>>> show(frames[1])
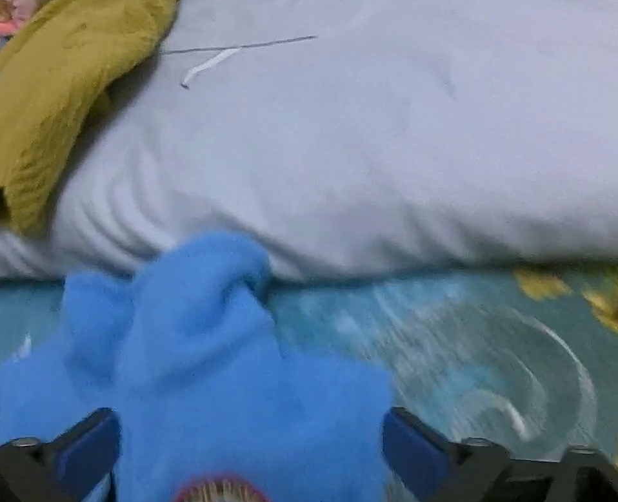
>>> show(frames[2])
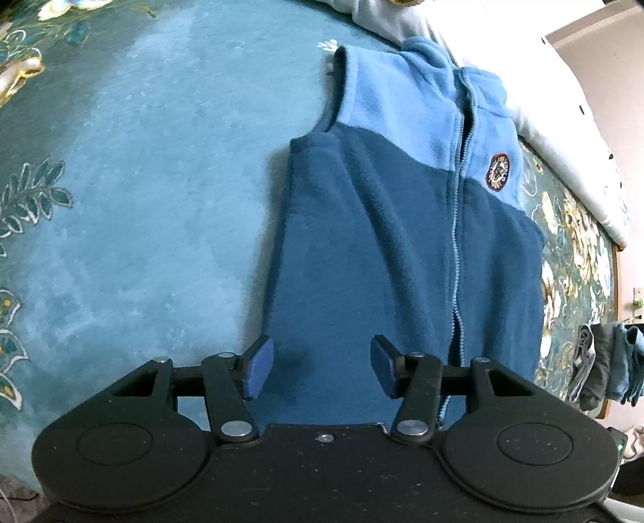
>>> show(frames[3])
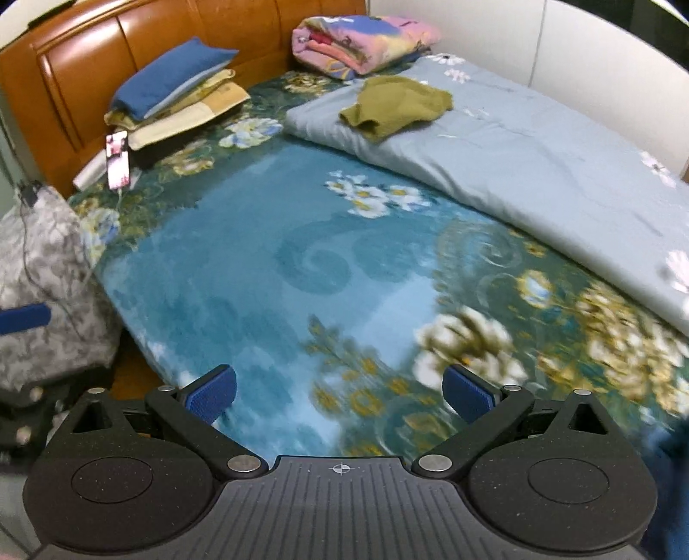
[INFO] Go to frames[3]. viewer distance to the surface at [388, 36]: 40 inches
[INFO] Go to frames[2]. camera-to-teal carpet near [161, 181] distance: 8 inches
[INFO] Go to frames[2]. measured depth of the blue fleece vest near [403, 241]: 10 inches
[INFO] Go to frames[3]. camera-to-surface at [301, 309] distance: 19 inches
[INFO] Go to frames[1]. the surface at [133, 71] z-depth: 17 inches
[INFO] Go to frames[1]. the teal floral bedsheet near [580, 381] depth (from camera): 9 inches
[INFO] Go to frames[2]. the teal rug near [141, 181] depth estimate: 8 inches
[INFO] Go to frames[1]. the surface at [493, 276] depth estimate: 11 inches
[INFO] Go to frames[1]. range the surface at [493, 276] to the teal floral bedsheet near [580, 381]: 3 inches
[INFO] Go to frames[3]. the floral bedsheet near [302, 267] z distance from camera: 21 inches
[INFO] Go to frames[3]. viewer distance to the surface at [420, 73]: 42 inches
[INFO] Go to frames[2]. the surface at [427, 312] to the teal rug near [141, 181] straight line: 10 inches
